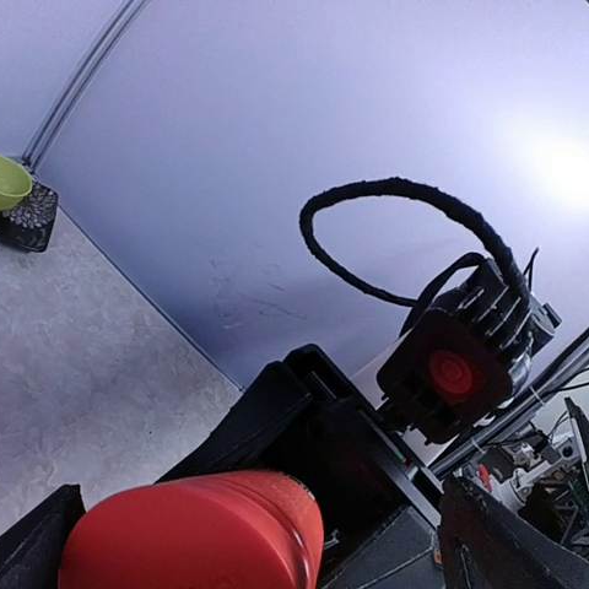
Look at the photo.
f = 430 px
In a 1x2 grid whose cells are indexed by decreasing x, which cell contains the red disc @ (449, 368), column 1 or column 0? Column 0.
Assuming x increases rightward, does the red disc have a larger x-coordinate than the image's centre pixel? Yes.
